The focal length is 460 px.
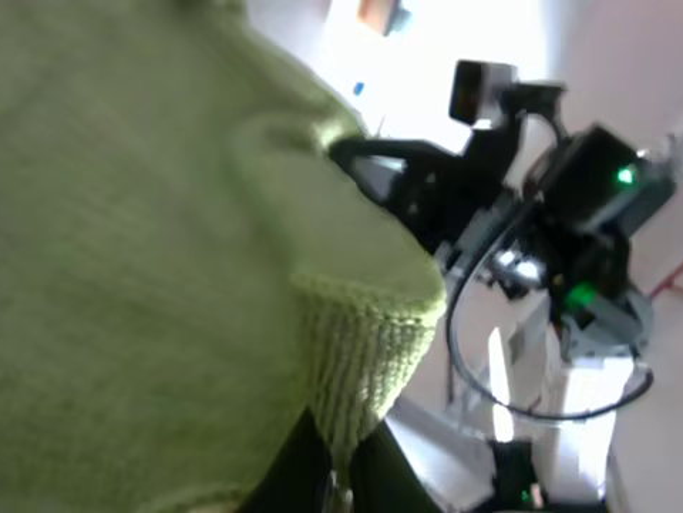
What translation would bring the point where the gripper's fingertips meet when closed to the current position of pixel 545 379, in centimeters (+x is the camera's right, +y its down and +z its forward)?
(18.0, 7.4, 30.8)

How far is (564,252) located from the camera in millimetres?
336

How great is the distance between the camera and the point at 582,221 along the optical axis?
31.0 cm

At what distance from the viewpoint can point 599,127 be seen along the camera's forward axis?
0.298 meters

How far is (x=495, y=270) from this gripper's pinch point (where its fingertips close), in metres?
0.264

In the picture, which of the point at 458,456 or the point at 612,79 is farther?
the point at 612,79

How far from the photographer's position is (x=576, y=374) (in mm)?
385

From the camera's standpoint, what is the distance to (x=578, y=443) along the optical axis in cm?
43.0

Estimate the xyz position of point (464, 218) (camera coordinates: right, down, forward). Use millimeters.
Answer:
(75, -23, 283)

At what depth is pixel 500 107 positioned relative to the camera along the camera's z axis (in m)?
0.283

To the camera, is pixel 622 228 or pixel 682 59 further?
pixel 682 59

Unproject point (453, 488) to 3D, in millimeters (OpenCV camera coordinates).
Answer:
(113, 235, 468)

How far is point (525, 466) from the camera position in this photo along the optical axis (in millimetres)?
465

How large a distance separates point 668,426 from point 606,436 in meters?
1.454

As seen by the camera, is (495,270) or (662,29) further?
(662,29)

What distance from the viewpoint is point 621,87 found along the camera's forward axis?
140.7 cm

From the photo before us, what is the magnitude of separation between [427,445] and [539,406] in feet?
0.373

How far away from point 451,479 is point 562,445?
11.2 centimetres

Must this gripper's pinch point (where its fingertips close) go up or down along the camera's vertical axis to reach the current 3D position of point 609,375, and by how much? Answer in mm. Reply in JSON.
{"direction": "down", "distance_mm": 65}

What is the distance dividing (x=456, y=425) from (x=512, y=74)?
344 millimetres

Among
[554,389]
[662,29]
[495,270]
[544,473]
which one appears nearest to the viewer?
[495,270]

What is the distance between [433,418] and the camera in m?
0.467

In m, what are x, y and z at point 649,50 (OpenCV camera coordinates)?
(0.917, -0.612, 1.373)

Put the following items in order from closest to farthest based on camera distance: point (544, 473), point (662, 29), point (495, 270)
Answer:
point (495, 270) → point (544, 473) → point (662, 29)

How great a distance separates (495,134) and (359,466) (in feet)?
0.852

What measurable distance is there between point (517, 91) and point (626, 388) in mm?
277
